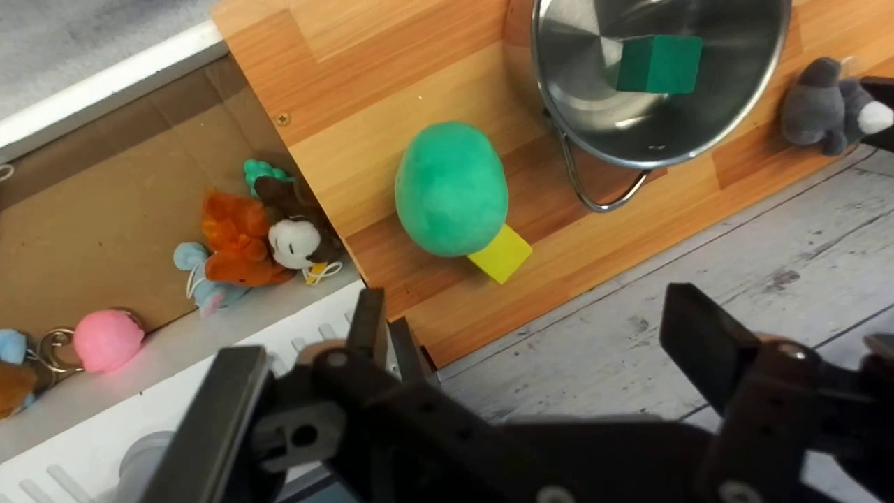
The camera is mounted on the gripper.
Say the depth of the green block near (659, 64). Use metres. About 0.259 m from the camera.
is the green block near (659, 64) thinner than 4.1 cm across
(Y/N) Y
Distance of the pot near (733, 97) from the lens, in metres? I'd estimate 0.254 m.
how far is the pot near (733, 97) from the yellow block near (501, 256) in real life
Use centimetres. I get 14.1 cm.
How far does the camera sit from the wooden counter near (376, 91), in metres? Its depth is about 0.275 m.
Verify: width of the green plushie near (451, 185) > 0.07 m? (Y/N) N
